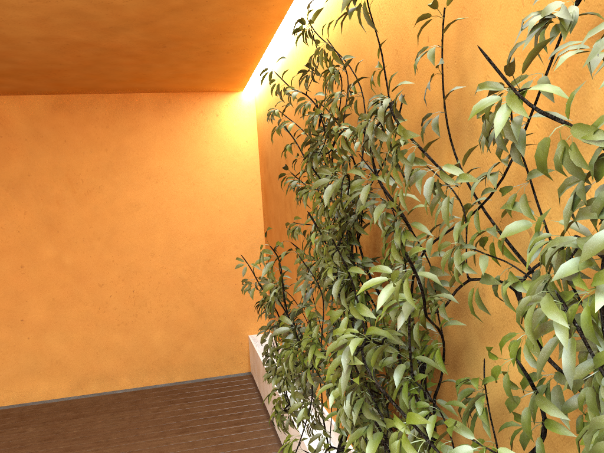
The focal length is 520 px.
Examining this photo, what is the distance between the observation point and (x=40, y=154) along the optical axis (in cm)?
510

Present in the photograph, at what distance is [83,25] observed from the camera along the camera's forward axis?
3233 mm

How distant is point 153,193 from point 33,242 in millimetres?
1232

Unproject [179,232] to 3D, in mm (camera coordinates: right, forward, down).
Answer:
(-1270, 5427, 58)

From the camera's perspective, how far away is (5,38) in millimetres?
3379

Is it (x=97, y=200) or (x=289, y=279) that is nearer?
(x=289, y=279)

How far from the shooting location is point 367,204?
1.59 m

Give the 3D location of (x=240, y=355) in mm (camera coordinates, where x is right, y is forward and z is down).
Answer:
(-657, 5629, 1393)

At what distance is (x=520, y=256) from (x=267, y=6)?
2.44 meters

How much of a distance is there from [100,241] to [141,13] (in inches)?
110

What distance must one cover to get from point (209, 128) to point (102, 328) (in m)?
2.31

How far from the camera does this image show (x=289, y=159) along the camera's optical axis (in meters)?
4.08

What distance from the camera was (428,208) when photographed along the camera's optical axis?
1865 millimetres

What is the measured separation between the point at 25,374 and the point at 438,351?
16.3 ft

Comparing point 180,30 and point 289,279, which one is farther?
point 289,279

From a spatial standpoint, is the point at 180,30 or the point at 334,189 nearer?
the point at 334,189

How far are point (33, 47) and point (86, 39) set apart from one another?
42 centimetres

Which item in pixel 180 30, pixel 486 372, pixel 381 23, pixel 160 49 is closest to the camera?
pixel 486 372

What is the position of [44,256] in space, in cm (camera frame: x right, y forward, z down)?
(-253, 514, 30)

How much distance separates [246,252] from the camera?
5.59 metres

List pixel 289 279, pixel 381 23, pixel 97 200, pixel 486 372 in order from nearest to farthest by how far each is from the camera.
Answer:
pixel 486 372
pixel 381 23
pixel 289 279
pixel 97 200

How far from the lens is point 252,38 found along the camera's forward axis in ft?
12.2

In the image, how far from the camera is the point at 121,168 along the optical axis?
5273 millimetres
